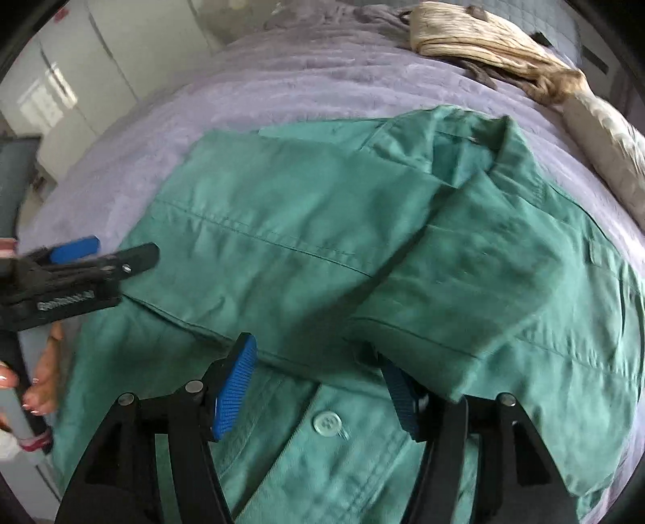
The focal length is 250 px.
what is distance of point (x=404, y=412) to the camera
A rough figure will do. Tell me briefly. 3 inches, roughly.
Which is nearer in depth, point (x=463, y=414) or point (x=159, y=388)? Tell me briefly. Point (x=463, y=414) is closer to the camera.
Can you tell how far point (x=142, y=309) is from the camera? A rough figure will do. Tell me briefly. That's 5 inches.
